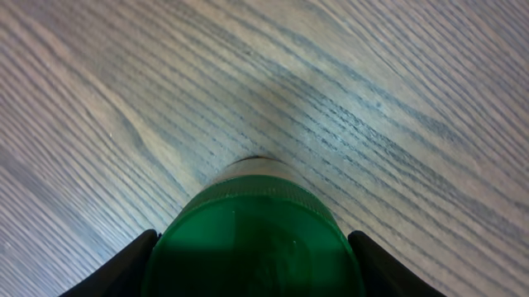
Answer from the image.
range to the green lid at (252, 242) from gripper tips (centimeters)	2.3
